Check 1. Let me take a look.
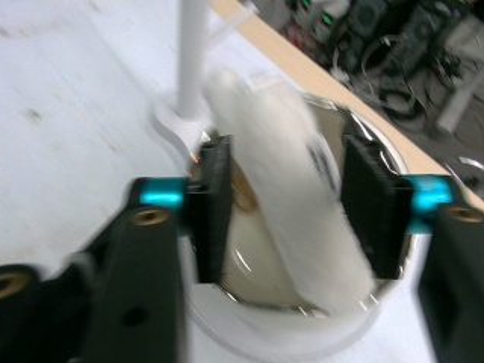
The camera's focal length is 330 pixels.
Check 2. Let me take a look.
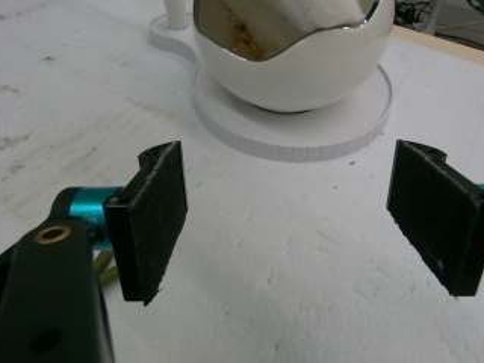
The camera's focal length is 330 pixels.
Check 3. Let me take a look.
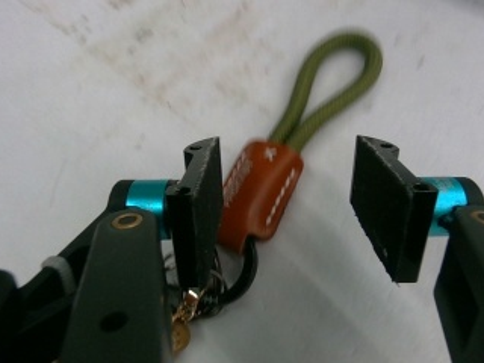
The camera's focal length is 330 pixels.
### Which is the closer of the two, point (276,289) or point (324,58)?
point (276,289)

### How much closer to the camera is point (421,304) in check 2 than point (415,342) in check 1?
6 cm

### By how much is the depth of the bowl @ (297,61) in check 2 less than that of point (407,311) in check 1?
6 cm

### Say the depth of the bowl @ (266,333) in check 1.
roughly 21 cm

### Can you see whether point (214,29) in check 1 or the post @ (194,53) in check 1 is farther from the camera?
point (214,29) in check 1

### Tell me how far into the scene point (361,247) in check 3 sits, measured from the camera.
roughly 11 cm

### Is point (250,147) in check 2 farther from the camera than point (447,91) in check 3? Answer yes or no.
yes

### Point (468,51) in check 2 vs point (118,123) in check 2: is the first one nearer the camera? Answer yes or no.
no

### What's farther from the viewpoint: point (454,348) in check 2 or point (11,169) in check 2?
point (11,169) in check 2

